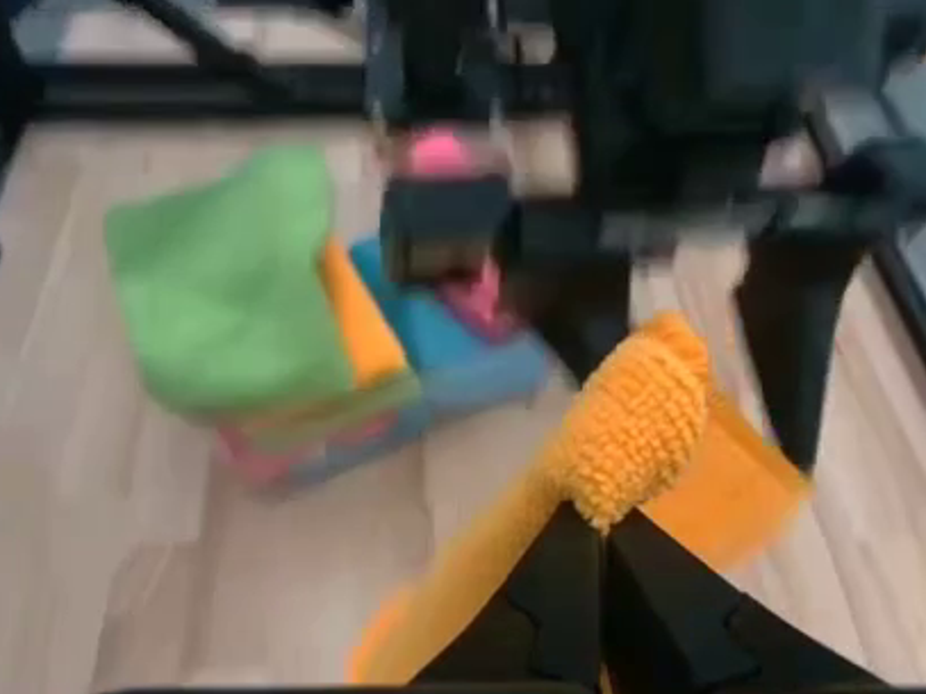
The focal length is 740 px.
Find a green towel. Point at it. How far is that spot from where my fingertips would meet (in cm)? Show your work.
Where the fingertips would meet: pixel (609, 531), depth ≈ 10.9 cm
Green towel: pixel (217, 242), depth ≈ 40.2 cm
Forward = object depth - fingertip depth = 40.2 - 10.9 = 29.3 cm
Right of the fingertips ≈ -18.5 cm
Down from the fingertips ≈ -10.8 cm
Straight-line distance = sqrt(forward^2 + right^2 + down^2) = sqrt(29.3^2 + (-18.5)^2 + (-10.8)^2) = 36.3 cm
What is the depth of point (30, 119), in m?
0.646
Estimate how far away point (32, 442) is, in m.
0.475
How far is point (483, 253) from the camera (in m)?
0.213
